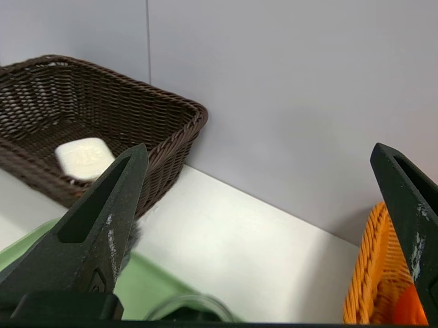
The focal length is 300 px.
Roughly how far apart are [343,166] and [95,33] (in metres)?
0.392

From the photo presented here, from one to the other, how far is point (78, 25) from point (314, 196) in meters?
0.421

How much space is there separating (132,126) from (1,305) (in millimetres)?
417

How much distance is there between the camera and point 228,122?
15.48 inches

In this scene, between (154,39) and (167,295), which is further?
(154,39)

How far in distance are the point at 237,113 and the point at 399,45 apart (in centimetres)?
18.9

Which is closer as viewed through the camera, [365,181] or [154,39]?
[365,181]

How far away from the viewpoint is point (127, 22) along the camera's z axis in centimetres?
40.1

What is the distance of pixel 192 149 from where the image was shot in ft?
1.496

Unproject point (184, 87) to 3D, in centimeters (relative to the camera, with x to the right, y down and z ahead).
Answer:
(-4.6, -10.3, 40.4)

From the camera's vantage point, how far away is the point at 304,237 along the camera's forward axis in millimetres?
385

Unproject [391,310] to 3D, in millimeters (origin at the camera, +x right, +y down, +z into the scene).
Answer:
(174, 148, 287)

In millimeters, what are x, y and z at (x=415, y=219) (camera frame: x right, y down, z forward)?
(62, 18, 90)

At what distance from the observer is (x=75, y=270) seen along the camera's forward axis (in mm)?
70

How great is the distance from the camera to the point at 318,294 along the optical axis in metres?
0.320

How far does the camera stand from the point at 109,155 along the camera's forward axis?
432 millimetres

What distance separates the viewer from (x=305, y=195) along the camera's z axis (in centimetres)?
38.4

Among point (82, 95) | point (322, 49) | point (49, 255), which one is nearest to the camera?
point (49, 255)

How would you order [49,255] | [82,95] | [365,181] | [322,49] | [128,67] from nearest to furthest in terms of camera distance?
1. [49,255]
2. [322,49]
3. [365,181]
4. [128,67]
5. [82,95]

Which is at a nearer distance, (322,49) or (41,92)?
(322,49)

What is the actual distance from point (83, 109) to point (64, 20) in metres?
0.136

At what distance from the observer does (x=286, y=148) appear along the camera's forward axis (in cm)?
36.4

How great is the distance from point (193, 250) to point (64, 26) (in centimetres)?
39.3
